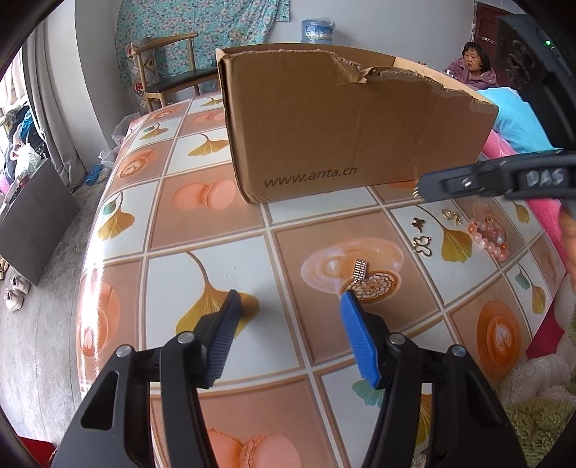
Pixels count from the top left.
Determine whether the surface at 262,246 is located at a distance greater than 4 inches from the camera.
yes

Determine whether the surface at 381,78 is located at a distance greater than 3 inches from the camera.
yes

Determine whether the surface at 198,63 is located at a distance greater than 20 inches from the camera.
yes

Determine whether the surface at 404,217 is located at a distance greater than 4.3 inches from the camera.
yes

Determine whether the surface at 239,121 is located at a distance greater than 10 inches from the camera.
no

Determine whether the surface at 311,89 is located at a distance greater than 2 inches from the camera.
yes

